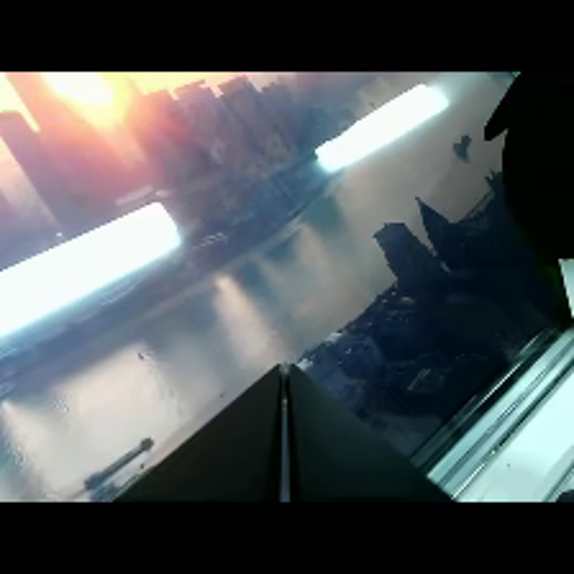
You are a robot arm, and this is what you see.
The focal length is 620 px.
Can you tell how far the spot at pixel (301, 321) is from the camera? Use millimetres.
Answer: roughly 695 millimetres
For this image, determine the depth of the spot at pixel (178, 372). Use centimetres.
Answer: roughly 61.6 centimetres
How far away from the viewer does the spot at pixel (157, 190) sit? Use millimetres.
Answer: roughly 682 millimetres
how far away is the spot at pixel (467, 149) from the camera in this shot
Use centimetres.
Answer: roughly 91.3 centimetres
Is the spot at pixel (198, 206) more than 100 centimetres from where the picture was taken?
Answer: no
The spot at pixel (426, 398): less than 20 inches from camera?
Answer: no
